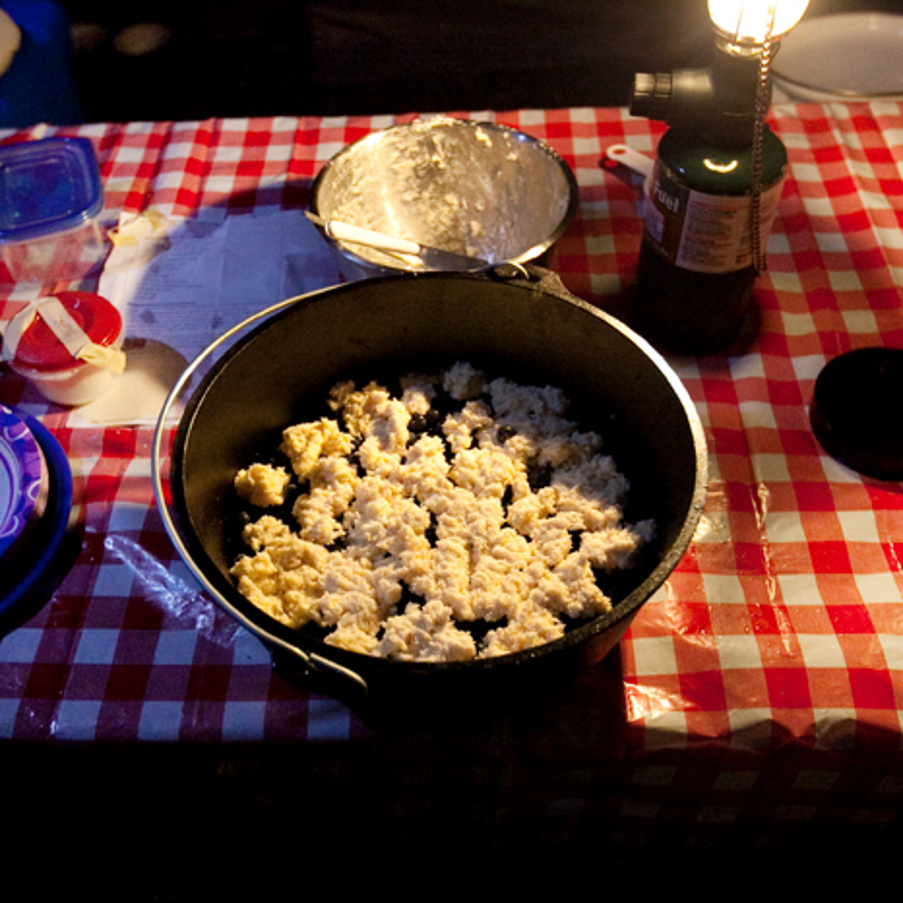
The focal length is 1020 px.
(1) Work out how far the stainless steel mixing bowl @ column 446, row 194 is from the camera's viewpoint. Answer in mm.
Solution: 864 millimeters
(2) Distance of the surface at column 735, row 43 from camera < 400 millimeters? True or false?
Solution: false
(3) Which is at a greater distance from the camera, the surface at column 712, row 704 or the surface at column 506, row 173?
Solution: the surface at column 506, row 173
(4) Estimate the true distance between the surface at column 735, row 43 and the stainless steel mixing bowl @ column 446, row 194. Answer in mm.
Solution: 298 millimeters
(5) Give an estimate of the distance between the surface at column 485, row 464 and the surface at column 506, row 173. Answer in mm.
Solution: 285 millimeters
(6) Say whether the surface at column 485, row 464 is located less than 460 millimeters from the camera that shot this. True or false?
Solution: false
